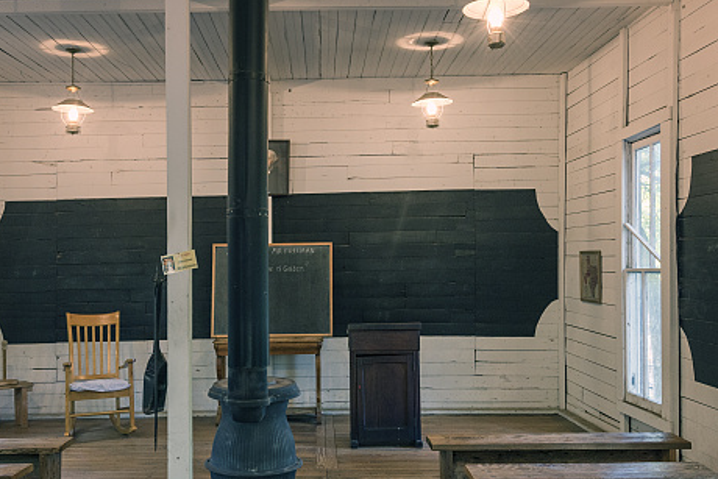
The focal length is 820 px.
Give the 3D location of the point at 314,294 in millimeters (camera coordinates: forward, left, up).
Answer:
(8391, 468, -549)

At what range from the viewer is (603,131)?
7.70 m

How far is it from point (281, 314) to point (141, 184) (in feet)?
6.92

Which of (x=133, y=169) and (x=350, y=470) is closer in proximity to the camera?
(x=350, y=470)

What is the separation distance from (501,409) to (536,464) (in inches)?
159

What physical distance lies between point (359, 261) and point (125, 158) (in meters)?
2.75

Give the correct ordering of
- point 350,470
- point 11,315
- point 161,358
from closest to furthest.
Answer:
point 161,358, point 350,470, point 11,315

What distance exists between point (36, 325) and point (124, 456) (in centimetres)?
248

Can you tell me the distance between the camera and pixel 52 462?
524cm

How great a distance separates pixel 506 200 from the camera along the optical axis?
885cm

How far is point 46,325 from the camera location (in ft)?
28.2

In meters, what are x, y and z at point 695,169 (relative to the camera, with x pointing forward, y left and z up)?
(5.90, -2.33, 0.50)

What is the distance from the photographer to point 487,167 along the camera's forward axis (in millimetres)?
8851

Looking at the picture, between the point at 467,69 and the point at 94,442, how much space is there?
16.9 feet

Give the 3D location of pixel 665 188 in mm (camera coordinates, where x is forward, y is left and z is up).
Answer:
(6282, -2264, 390)

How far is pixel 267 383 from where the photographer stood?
3.65 meters

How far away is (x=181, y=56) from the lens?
133 inches

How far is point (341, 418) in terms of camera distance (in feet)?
27.8

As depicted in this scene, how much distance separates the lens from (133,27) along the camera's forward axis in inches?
265

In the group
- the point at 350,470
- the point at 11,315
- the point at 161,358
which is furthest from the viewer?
the point at 11,315

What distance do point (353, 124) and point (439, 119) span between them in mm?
916

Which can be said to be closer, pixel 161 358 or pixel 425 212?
pixel 161 358
